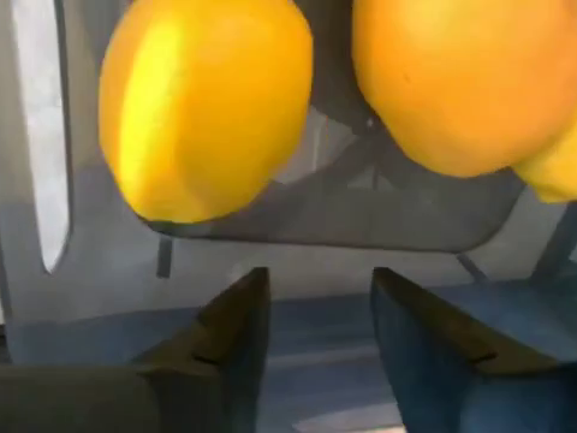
Looking at this photo, what's the depth of the spot at pixel (x=177, y=130)? Answer: 0.08 meters
If I'm looking through this camera, how far away is the spot at pixel (x=400, y=294)? Answer: 0.09 meters
Could you tell me how far apart the spot at pixel (x=167, y=46) and the spot at pixel (x=561, y=280) really are? Answer: 0.25 meters
